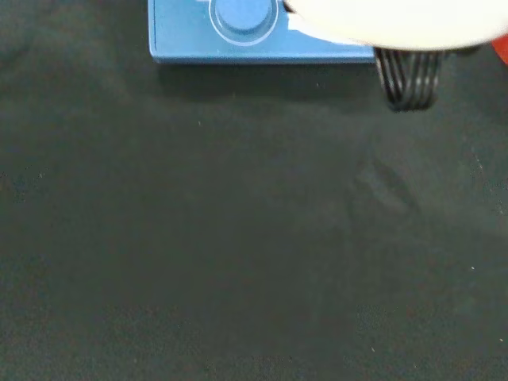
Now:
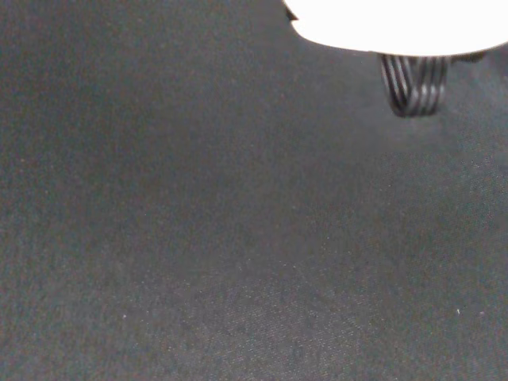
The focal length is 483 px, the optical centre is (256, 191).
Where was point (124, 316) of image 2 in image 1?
[135, 362]
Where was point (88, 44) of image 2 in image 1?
[117, 176]
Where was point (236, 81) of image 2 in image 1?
[214, 196]
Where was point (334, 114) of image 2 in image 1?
[280, 215]
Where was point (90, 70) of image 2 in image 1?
[117, 193]
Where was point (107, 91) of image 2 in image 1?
[128, 206]
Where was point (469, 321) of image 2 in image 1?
[383, 359]
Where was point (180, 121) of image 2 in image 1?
[177, 223]
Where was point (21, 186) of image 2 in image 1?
[68, 272]
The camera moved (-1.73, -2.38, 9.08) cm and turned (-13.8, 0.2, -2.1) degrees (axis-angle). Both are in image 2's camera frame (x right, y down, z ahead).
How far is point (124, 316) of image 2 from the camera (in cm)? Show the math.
Match in image 1: (135, 362)
Lens distortion: small
Corrected for the turn = (135, 362) rotated by (13.8, -0.2, 2.1) degrees = (136, 235)
Parallax in y = 235 − 316 = -81 px
Pixels from centre = 235 − 191 = 44 px
Depth = (focal length × move down − pixels from centre × move ahead) ÷ parallax = (483 × (-2.38) − 44 × 9.08) ÷ (-81) = (-1149.54 − 399.52) ÷ (-81) = -1549.06 ÷ (-81) = 19.1 cm
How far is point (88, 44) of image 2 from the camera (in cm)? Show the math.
Match in image 1: (117, 176)
Lens distortion: small
Corrected for the turn = (117, 176) rotated by (13.8, -0.2, 2.1) degrees = (113, 51)
Parallax in x = 113 − 88 = 25 px
Pixels from centre = 113 − 256 = -143 px
Depth = (focal length × move right − pixels from centre × move ahead) ÷ parallax = (483 × (-1.73) − (-143) × 9.08) ÷ 25 = (-835.59 − (-1298.44)) ÷ 25 = 462.85 ÷ 25 = 18.5 cm
